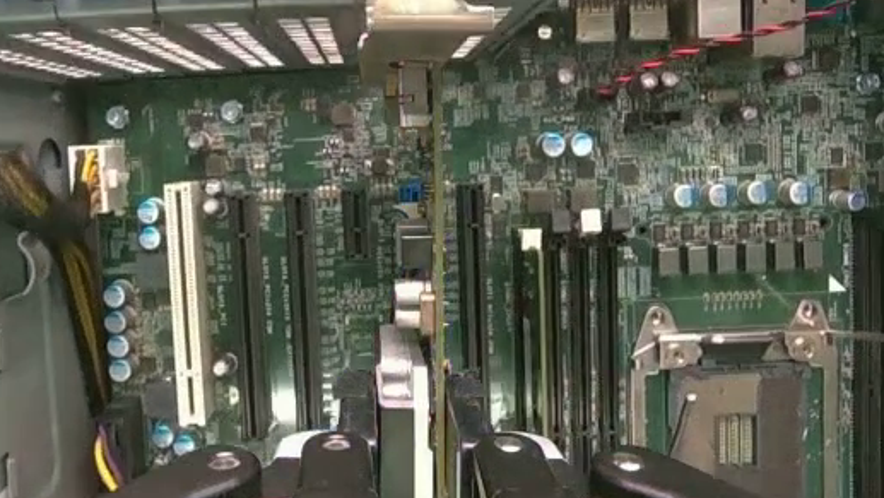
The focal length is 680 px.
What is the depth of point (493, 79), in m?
0.244
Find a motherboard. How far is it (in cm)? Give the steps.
Position in the image: (657, 279)
Opposite edges: (106, 303), (868, 261)
Apparent span = √((868 − 106)² + (303 − 261)²) = 763 px
True span ≈ 27.5 cm
Distance = focal length × true span ÷ apparent span = 680 × 27.5 ÷ 763 = 24.5 cm
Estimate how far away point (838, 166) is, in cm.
24.2
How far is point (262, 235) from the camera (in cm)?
24.8
